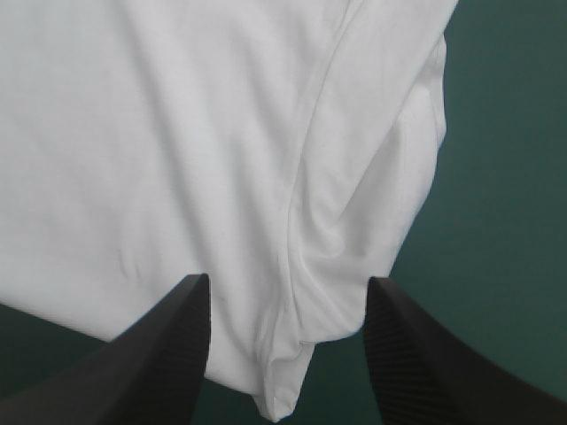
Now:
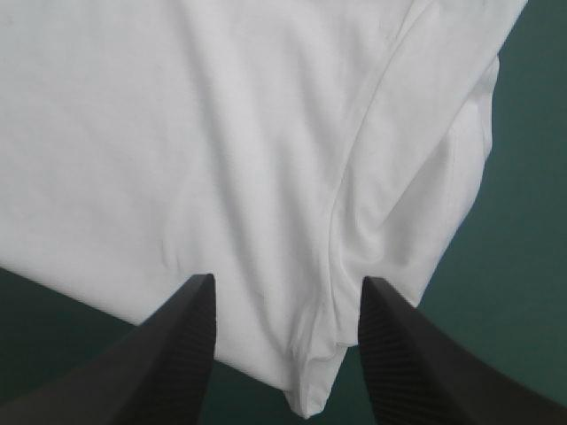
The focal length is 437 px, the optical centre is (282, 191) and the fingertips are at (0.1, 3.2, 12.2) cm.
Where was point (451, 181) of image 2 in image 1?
[405, 169]
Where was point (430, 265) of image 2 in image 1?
[388, 255]
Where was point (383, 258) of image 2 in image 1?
[342, 252]
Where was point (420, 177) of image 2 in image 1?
[374, 166]
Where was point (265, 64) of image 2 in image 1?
[213, 62]
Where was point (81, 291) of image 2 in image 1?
[38, 306]
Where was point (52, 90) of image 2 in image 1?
out of view
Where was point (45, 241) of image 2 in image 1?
out of view
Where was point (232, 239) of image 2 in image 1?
[191, 243]
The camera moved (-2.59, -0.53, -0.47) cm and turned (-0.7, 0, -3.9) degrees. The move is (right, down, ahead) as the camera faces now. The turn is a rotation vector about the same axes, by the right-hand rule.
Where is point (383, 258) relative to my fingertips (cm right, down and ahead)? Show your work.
Same point in image 1: (342, 252)
Lens distortion: small
Corrected for the turn = (342, 252) rotated by (0.7, 0, 3.9) degrees = (338, 250)
Shift in x = 338 - 383 = -45 px
Pixels from centre = 338 - 282 = 56 px
Depth = (focal length * move right - pixels from centre * move ahead) / shift = (437 * (-2.59) - 56 * (-0.47)) / (-45) = (-1131.83 - (-26.32)) / (-45) = -1105.51 / (-45) = 24.6 cm
Right of the camera = (x - centre x) * depth / focal length = (383 - 282) * 24.6 / 437 = 5.7 cm
Down from the camera = (y - centre y) * depth / focal length = (258 - 191) * 24.6 / 437 = 3.8 cm
Offset = (right, down, depth) - fingertips = (5.7, 3.8, 24.6) - (0.1, 3.2, 12.2) = (5.6, 0.6, 12.4) cm
Between the fingers? no
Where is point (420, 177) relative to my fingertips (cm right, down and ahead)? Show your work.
Same point in image 1: (374, 166)
Lens distortion: small
Corrected for the turn = (374, 166) rotated by (0.7, 0, 3.9) degrees = (376, 167)
Shift in x = 376 - 420 = -44 px
Pixels from centre = 376 - 282 = 94 px
Depth = (focal length * move right - pixels from centre * move ahead) / shift = (437 * (-2.59) - 94 * (-0.47)) / (-44) = (-1131.83 - (-44.18)) / (-44) = -1087.65 / (-44) = 24.7 cm
Right of the camera = (x - centre x) * depth / focal length = (420 - 282) * 24.7 / 437 = 7.8 cm
Down from the camera = (y - centre y) * depth / focal length = (177 - 191) * 24.7 / 437 = -0.8 cm
Offset = (right, down, depth) - fingertips = (7.8, -0.8, 24.7) - (0.1, 3.2, 12.2) = (7.7, -4.0, 12.5) cm
Between the fingers? no
